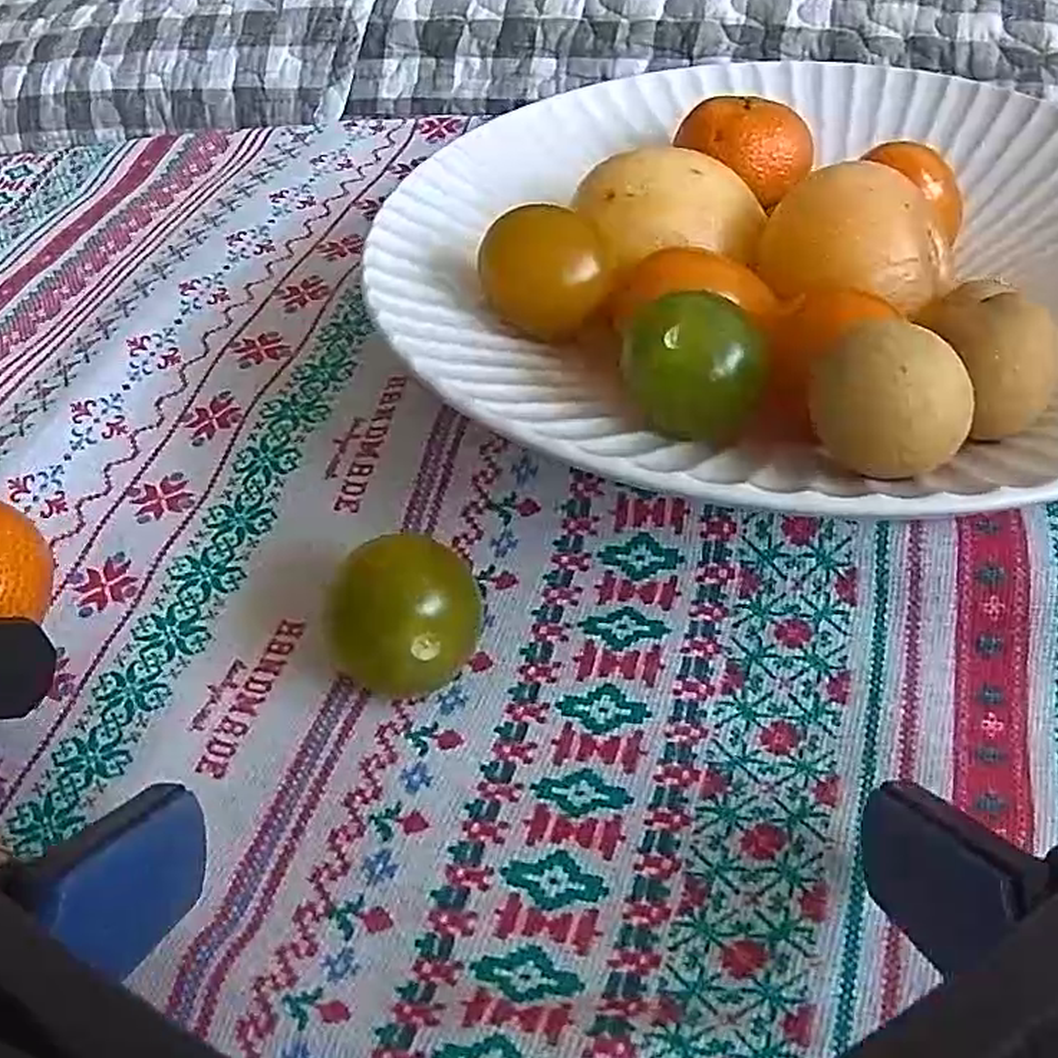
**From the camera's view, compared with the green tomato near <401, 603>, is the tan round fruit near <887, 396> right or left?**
right

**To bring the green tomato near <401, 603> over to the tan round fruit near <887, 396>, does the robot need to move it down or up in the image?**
up

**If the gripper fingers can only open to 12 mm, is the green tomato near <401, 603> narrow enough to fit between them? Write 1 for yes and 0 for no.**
0

